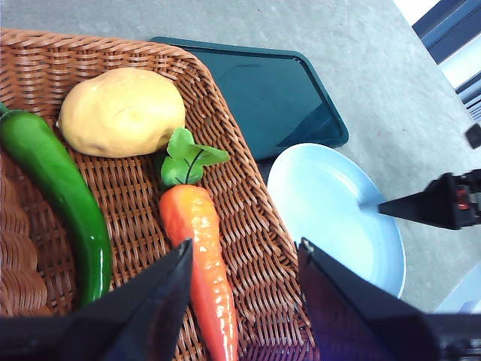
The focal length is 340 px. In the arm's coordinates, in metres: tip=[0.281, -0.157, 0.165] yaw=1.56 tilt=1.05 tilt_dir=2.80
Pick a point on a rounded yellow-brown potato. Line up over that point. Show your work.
Rounded yellow-brown potato: pixel (122, 111)
Spot straight below the gripper: (139, 326)
Error right in the picture ≈ -0.052 m
Error up in the picture ≈ 0.123 m
Picture right, in the arm's axes = (cos(yaw), sin(yaw)) = (cos(1.56), sin(1.56)) = (0.011, 1.000)
Picture up, in the arm's axes = (-sin(yaw), cos(yaw)) = (-1.000, 0.011)
Move = error right × picture right + error up × picture up = -0.052 × (0.011, 1.000) + 0.123 × (-1.000, 0.011) = (-0.124, -0.051) m
New position = tip + move = (0.281, -0.157) + (-0.124, -0.051) = (0.157, -0.208) m
Length of the move = √((-0.124)² + (-0.051)²) = 0.134 m
Lined up before moving (within 0.02 m)? 0.134 ≥ 0.02, so no
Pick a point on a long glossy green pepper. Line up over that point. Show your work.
Long glossy green pepper: pixel (64, 199)
Spot straight below the gripper: (139, 326)
Error right in the picture ≈ -0.070 m
Error up in the picture ≈ 0.062 m
Picture right, in the arm's axes = (cos(yaw), sin(yaw)) = (cos(1.56), sin(1.56)) = (0.011, 1.000)
Picture up, in the arm's axes = (-sin(yaw), cos(yaw)) = (-1.000, 0.011)
Move = error right × picture right + error up × picture up = -0.070 × (0.011, 1.000) + 0.062 × (-1.000, 0.011) = (-0.063, -0.069) m
New position = tip + move = (0.281, -0.157) + (-0.063, -0.069) = (0.218, -0.226) m
Length of the move = √((-0.063)² + (-0.069)²) = 0.093 m
Lined up before moving (within 0.02 m)? 0.093 ≥ 0.02, so no
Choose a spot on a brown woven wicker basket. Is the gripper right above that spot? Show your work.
Brown woven wicker basket: pixel (255, 226)
Spot straight below the gripper: (139, 326)
Error right in the picture ≈ 0.067 m
Error up in the picture ≈ 0.073 m
Picture right, in the arm's axes = (cos(yaw), sin(yaw)) = (cos(1.56), sin(1.56)) = (0.011, 1.000)
Picture up, in the arm's axes = (-sin(yaw), cos(yaw)) = (-1.000, 0.011)
Move = error right × picture right + error up × picture up = 0.067 × (0.011, 1.000) + 0.073 × (-1.000, 0.011) = (-0.072, 0.068) m
New position = tip + move = (0.281, -0.157) + (-0.072, 0.068) = (0.209, -0.089) m
Length of the move = √((-0.072)² + 0.068²) = 0.099 m
Lined up (within 0.02 m)? 0.099 ≥ 0.02, so no
